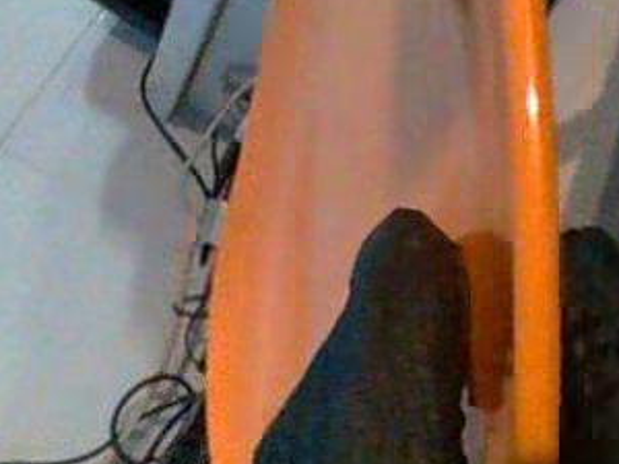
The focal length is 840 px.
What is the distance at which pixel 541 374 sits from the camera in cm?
6.7

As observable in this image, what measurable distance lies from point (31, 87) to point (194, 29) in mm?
237

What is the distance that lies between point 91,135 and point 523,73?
923 mm

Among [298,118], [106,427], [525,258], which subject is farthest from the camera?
[106,427]

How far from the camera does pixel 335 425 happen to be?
6.5 cm

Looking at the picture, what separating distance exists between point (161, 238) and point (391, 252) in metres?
0.870

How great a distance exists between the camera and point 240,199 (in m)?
0.270

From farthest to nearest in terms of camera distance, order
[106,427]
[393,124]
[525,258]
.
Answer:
[106,427]
[393,124]
[525,258]

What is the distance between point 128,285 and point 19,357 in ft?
0.412

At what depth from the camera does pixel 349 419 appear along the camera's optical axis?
6.5 centimetres

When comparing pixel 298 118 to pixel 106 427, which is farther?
pixel 106 427

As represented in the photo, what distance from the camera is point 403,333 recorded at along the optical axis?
73 millimetres

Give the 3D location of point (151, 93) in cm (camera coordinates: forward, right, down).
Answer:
(94.2, -17.1, -15.4)

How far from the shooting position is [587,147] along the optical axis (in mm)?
360

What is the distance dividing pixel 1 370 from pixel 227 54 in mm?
386

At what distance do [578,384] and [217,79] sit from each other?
0.855 metres

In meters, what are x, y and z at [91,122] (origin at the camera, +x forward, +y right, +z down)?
(0.953, -0.237, -0.122)

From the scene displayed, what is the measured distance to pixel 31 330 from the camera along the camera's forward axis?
0.889 m

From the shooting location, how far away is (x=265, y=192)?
9.75 inches

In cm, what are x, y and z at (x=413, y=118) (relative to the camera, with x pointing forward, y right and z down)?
(13.5, 1.7, -1.9)

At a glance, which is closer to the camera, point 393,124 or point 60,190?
point 393,124

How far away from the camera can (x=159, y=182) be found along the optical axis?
95.6cm

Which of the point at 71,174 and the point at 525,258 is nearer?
the point at 525,258
